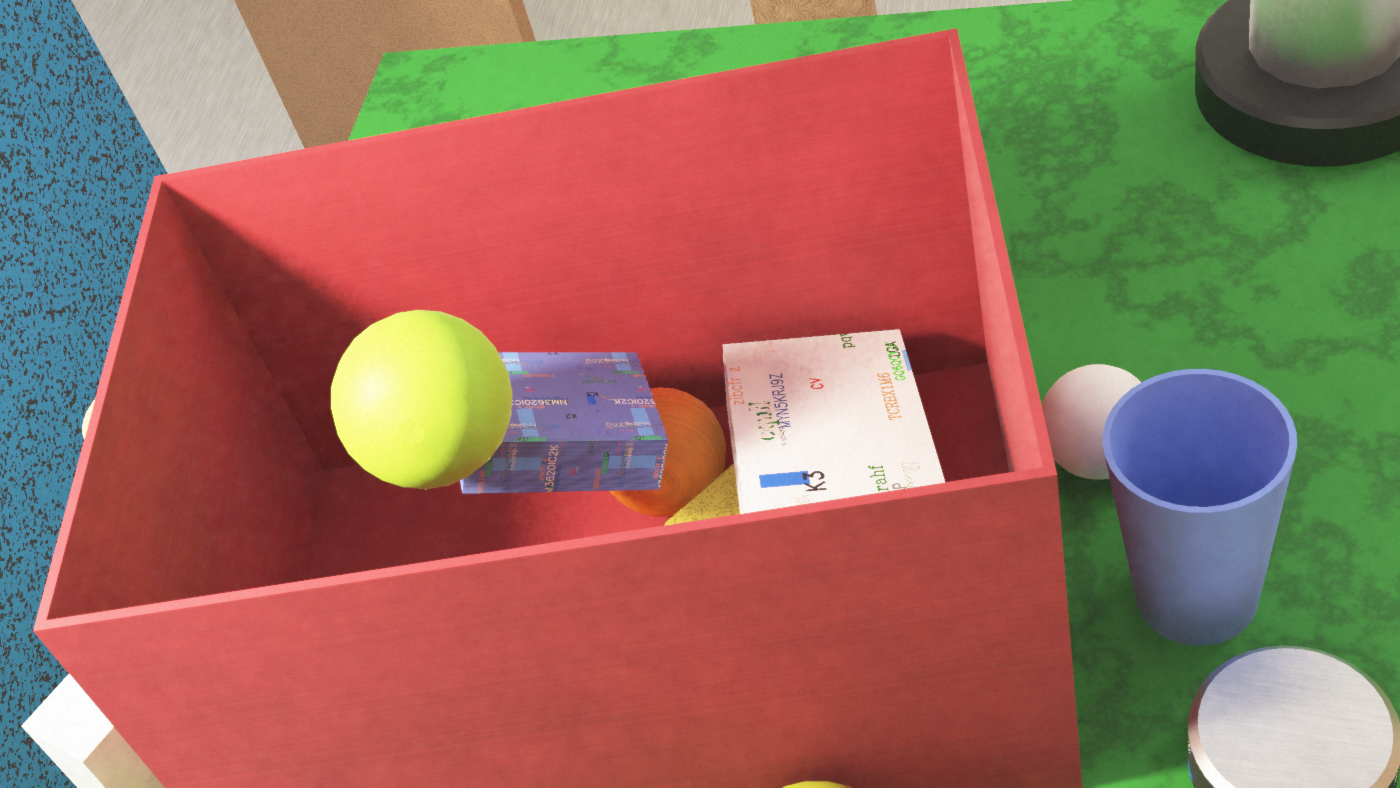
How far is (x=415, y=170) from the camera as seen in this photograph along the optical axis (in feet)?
2.730

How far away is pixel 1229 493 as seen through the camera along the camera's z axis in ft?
2.639

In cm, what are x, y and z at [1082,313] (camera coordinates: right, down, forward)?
(20.7, -4.4, 95.7)

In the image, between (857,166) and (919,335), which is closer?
(857,166)

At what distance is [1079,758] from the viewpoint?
2.468ft

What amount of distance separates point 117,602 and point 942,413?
0.426 metres

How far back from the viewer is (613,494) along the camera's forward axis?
896 millimetres

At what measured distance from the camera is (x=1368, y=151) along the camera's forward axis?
3.215 ft

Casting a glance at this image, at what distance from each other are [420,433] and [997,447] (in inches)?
12.59

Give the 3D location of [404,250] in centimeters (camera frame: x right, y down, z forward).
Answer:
(-14.5, -7.1, 86.9)

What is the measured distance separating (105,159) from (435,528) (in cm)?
53.6

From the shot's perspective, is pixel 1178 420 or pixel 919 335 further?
pixel 919 335

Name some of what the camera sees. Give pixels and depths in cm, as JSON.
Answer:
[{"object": "cup", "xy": [1199, 465], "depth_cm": 80.1}]

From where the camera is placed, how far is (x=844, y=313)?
912mm

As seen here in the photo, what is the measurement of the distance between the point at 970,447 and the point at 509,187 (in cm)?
27.0

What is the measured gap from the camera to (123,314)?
771 millimetres

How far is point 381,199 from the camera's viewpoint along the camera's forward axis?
844 mm
